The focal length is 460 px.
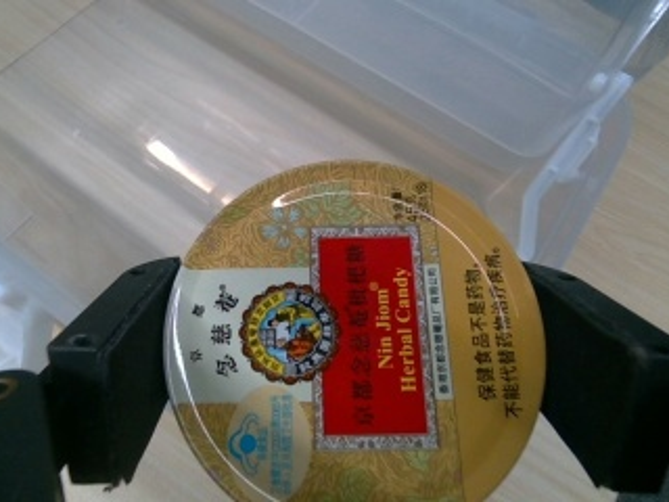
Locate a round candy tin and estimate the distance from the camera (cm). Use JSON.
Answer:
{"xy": [356, 335], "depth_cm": 7.7}

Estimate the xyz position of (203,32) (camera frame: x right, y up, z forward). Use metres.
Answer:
(-0.088, 0.148, 0.300)

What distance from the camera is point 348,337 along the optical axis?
77mm

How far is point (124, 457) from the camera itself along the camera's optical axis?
6.7cm

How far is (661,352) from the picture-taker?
2.62 inches

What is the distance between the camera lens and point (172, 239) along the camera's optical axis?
24.2 centimetres

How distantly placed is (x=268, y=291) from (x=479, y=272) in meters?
0.037

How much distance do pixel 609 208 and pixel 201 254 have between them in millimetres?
277

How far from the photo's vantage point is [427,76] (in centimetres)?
30.3

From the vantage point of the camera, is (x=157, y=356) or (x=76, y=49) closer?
(x=157, y=356)

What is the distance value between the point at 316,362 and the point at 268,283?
0.016 metres

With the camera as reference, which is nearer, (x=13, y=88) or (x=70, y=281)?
(x=70, y=281)

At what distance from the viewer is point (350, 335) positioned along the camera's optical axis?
0.254 ft

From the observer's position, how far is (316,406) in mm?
74

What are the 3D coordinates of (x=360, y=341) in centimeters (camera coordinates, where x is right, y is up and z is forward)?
(0.4, -1.5, 7.7)

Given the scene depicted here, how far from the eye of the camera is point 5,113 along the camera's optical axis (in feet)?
0.856

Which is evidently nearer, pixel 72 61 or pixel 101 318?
pixel 101 318

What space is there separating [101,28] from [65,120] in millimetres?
77
